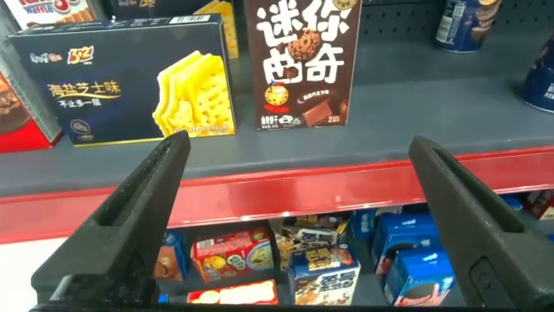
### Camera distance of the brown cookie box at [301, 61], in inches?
9.4

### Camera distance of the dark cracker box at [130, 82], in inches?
9.3

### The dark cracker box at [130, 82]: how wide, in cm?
11.1

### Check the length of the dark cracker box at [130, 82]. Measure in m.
0.164

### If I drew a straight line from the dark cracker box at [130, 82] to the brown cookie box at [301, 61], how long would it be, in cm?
14.5

